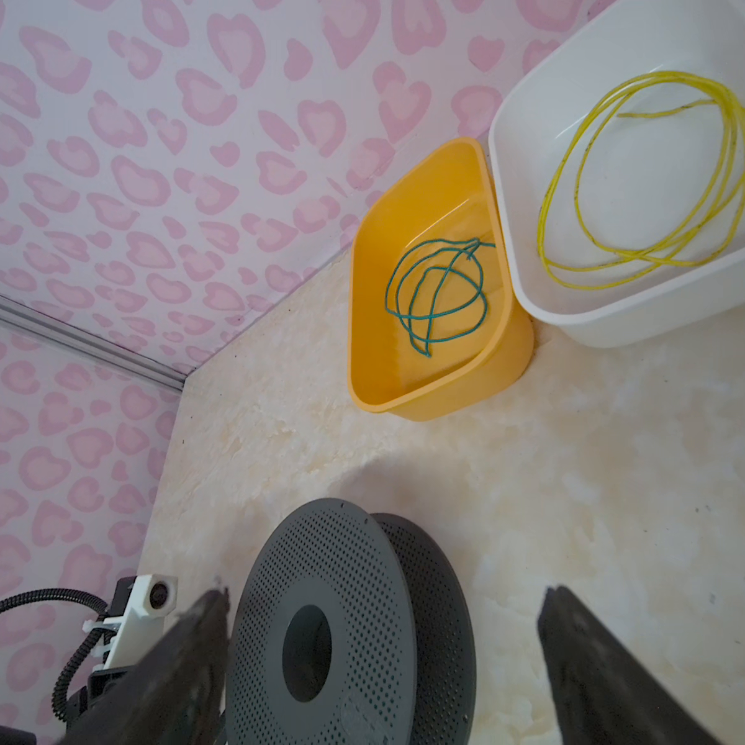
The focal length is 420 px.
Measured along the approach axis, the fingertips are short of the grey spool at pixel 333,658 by four inches.
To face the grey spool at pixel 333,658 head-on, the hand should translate one inch to the left and eight inches down.
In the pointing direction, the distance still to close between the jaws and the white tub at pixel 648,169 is eleven inches.
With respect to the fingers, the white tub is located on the right.
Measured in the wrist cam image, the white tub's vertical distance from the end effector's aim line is three inches up.
